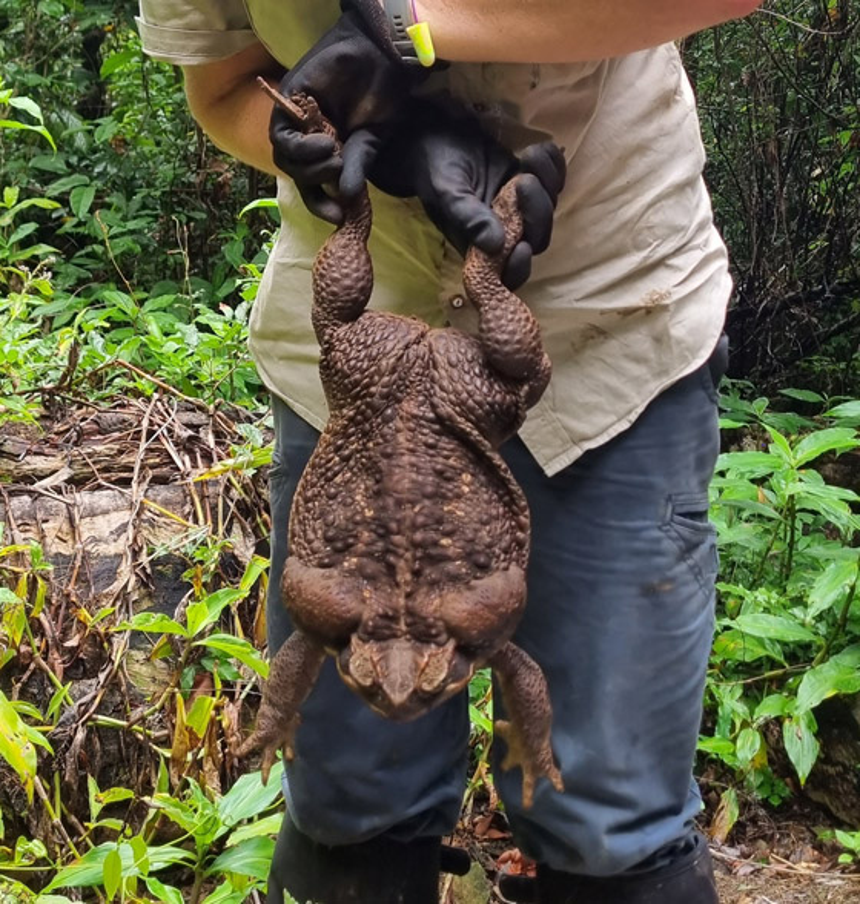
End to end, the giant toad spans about 40.8 centimetres.
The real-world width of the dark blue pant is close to 46.1 centimetres.
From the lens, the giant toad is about 105.9 centimetres away.
